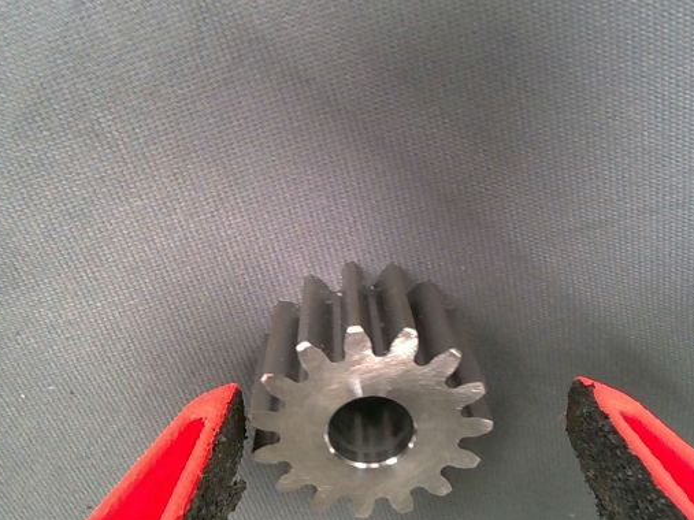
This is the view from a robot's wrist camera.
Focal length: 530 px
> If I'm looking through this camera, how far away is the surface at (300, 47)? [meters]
Maybe 0.087m.
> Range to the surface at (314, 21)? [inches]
3.4in.
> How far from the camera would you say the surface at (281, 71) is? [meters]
0.088m from the camera.
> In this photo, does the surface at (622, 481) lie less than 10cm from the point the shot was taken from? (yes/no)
Yes.
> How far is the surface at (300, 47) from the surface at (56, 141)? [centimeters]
About 4.5cm apart.
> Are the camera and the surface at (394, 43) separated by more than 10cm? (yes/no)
No.
